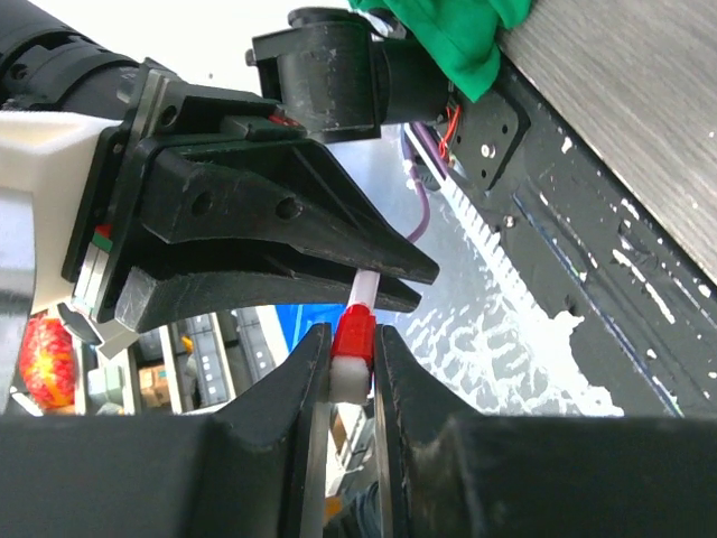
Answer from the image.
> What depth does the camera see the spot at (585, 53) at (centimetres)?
The distance from the camera to the spot at (585, 53) comes out to 26.6 centimeters.
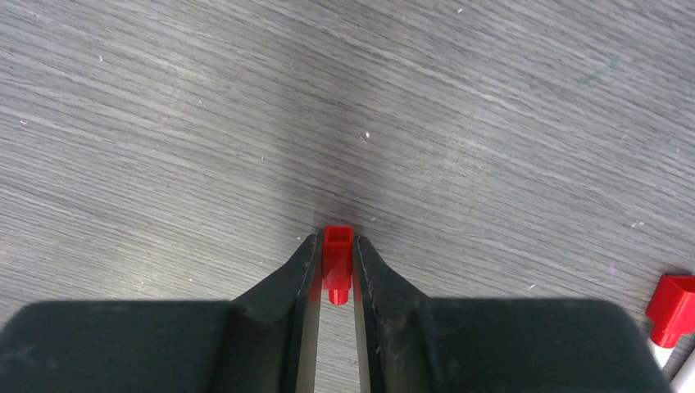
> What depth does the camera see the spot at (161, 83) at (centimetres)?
The distance from the camera to the spot at (161, 83) comes out to 12.4 centimeters.
